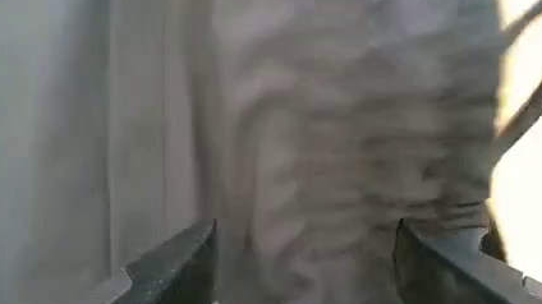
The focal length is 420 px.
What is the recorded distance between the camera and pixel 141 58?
12.8 cm

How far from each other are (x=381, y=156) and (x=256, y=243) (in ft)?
0.137

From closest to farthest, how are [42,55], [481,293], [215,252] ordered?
[481,293]
[215,252]
[42,55]

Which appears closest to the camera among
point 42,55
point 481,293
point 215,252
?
point 481,293

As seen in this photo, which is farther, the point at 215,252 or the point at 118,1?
the point at 118,1

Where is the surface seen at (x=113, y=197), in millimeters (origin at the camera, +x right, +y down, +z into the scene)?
(-48, 14, 124)

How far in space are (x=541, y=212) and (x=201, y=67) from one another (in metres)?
0.104

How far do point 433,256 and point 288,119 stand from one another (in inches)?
2.09

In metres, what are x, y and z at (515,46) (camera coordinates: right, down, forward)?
(0.069, -0.030, 0.119)

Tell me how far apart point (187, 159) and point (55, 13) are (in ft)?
0.211

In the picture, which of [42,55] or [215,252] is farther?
[42,55]

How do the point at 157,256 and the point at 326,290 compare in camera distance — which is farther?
the point at 326,290

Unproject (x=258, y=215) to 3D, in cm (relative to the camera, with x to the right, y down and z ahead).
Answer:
(-0.4, 1.8, 11.5)

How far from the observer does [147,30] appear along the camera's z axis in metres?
0.128

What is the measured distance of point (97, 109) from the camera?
129 mm

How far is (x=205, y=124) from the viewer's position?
12.1 cm

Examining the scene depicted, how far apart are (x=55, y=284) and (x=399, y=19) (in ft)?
0.417

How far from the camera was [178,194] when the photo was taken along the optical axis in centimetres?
12.0

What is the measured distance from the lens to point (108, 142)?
127mm

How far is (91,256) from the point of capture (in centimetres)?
12.5

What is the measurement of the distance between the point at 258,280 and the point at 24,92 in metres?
0.093

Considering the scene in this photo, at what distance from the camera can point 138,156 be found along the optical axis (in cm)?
12.4

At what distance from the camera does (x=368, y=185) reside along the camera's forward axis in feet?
0.371
